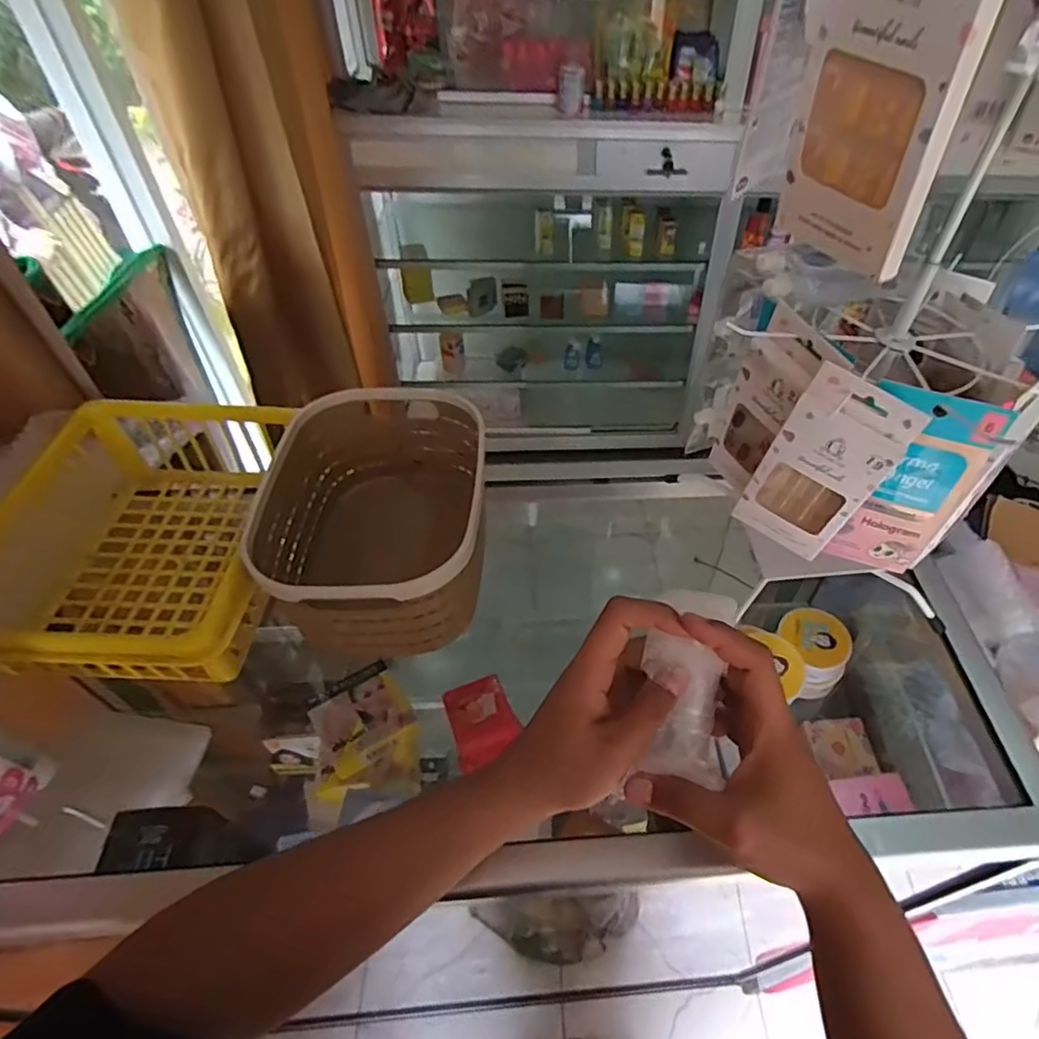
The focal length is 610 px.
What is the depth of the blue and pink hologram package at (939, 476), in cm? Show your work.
Opposite edges: (956, 396), (899, 571)
Physical size ≈ 12.2 cm
Size in pixels = √((956 - 899)² + (571 - 396)²) = 184 px
Distance = focal length × physical size / size in pixels = 610 × 12.2 / 184 = 40.4 cm
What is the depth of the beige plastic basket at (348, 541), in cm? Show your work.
Opposite edges: (362, 388), (362, 659)
Physical size ≈ 22.5 cm
Size in pixels = 659 - 388 = 271 px
Distance = focal length × physical size / size in pixels = 610 × 22.5 / 271 = 50.6 cm
